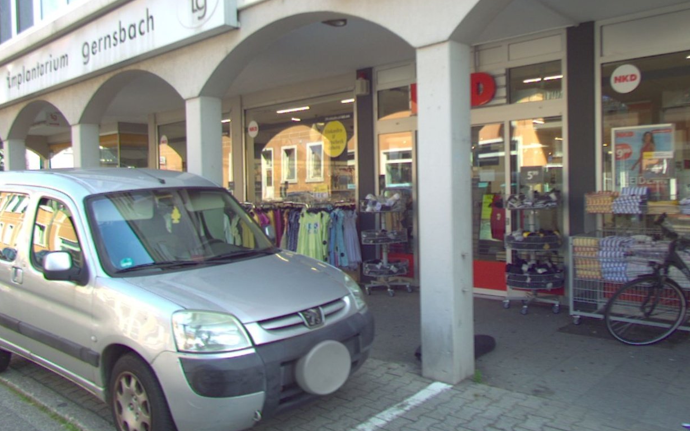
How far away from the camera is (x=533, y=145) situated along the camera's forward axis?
2085cm

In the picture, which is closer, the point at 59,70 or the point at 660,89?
the point at 59,70

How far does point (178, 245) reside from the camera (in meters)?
5.25

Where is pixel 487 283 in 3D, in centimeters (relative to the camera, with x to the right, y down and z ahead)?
(189, 87, 737)

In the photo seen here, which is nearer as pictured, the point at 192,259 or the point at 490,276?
the point at 192,259

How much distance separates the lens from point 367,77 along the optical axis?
848 centimetres

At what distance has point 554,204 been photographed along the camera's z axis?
615 cm

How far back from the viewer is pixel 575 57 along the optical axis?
6378mm

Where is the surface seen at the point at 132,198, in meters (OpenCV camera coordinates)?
(-1.56, -0.12, 4.14)

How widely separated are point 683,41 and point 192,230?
207 inches

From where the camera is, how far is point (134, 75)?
303 inches

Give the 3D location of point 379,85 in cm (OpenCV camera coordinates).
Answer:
(53, -189, 831)

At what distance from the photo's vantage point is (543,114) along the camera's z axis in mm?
6626

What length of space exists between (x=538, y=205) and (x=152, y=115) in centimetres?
961

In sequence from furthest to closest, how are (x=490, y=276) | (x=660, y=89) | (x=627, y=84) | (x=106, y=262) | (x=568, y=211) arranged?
(x=660, y=89) → (x=490, y=276) → (x=568, y=211) → (x=627, y=84) → (x=106, y=262)

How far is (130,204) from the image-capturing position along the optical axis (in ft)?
13.7

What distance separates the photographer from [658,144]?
5.83 meters

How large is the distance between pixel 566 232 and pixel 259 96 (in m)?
6.00

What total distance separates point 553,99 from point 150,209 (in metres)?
4.72

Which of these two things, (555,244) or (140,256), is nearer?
(140,256)

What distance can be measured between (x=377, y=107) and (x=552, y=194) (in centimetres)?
313

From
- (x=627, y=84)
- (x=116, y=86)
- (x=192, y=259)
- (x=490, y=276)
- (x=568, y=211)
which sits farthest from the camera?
(x=116, y=86)

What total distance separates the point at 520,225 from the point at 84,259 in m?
8.00
